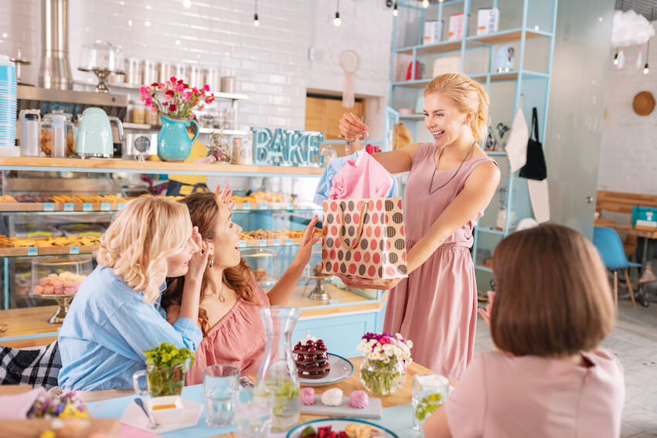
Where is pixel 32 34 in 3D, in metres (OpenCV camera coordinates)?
(-3.12, -1.95, 5.79)

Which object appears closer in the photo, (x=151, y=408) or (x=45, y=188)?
(x=151, y=408)

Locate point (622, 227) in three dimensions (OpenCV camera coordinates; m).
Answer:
(3.85, 0.11, 7.18)

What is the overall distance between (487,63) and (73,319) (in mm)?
6513

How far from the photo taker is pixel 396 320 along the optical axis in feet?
7.75

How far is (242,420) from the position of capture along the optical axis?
3.99 feet

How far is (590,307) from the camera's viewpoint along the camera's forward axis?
1.05 m

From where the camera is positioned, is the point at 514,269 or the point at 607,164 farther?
the point at 607,164

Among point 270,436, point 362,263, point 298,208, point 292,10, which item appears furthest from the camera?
point 292,10

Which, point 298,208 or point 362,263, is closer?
point 362,263

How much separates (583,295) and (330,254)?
1.15 m

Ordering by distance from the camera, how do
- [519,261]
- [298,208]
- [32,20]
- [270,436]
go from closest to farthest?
[519,261] < [270,436] < [298,208] < [32,20]

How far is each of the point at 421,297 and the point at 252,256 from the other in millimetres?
1441

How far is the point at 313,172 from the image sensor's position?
353 centimetres

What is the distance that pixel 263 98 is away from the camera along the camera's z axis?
711 centimetres

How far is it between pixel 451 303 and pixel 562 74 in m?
5.15

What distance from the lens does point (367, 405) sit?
1.49 metres

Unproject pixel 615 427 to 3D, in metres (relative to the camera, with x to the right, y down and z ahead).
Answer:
(0.56, 0.41, 1.06)

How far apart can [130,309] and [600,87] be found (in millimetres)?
6603

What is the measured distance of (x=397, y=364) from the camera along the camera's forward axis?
5.15 ft

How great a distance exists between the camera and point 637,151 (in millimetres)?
8867

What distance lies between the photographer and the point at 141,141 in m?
3.11

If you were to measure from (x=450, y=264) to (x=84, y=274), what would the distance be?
1.93 metres
